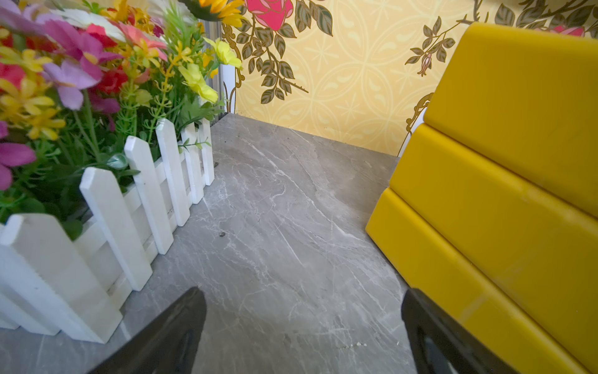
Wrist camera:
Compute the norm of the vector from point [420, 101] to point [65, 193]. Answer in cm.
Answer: About 55.4 cm
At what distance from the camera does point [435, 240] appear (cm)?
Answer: About 19.9 cm
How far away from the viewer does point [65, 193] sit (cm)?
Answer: About 12.3 cm
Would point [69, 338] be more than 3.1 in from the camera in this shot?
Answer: Yes
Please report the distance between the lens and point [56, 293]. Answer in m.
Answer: About 0.114 m
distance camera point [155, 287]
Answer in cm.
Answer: About 19.0 cm
